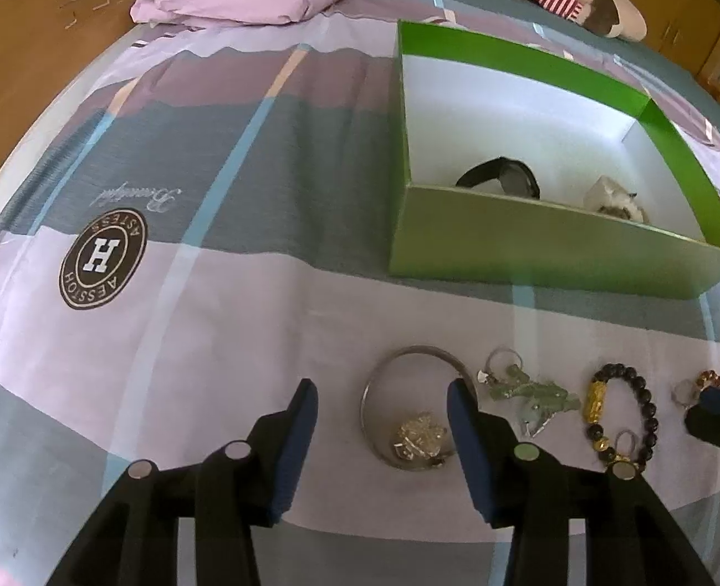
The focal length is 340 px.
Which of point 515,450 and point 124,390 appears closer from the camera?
point 515,450

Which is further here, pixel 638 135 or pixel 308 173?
pixel 638 135

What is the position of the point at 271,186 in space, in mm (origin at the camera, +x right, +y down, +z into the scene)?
(-59, -70, 214)

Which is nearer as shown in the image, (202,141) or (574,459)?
(574,459)

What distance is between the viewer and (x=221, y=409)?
152 mm

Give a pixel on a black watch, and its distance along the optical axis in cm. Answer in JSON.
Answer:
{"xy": [502, 171], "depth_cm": 19.8}

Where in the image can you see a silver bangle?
(381, 380)

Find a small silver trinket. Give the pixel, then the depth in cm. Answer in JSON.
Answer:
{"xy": [421, 436], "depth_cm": 15.1}

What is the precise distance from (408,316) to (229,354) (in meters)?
0.095

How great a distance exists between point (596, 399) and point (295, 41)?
0.457 m

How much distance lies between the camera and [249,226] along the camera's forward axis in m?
0.200

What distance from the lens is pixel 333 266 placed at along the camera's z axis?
7.48 inches

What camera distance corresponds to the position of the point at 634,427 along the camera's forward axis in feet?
0.488

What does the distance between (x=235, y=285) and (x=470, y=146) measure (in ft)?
0.655

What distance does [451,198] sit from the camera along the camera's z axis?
0.420 ft

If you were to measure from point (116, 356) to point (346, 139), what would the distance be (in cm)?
21.6

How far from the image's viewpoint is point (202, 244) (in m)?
0.194

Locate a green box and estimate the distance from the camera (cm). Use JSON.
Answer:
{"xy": [547, 247], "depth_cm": 15.1}

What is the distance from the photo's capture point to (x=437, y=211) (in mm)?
135

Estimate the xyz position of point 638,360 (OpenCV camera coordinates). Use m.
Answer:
(0.185, 0.045, 0.168)

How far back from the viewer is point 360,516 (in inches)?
5.22
